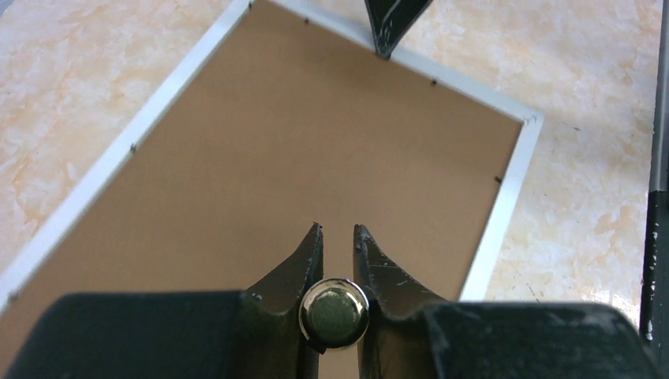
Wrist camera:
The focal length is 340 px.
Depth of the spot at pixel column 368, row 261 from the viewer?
~105mm
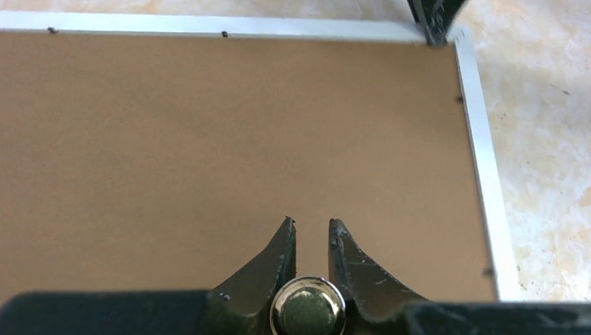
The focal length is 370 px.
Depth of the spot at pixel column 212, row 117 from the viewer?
~324mm
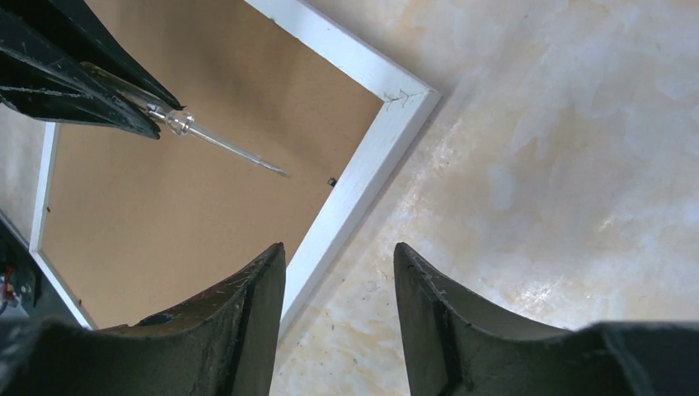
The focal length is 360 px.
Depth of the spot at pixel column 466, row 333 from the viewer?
~62mm
